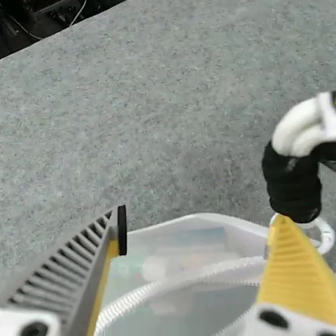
### Where along the depth axis is the surface at (331, 310), counting from the camera?
8.5 centimetres.

### Could you estimate how far the surface at (160, 15) is from the camera?
I'd estimate 52.5 centimetres.

### I need the actual distance from the surface at (160, 15) to the surface at (7, 235), not the on-screen one.
Straight line: 40.8 centimetres.

### distance camera the surface at (223, 36)
Roughly 50.1 centimetres from the viewpoint.

### Checking: how far is the surface at (199, 325) from my camera right now?
Around 30.5 centimetres.

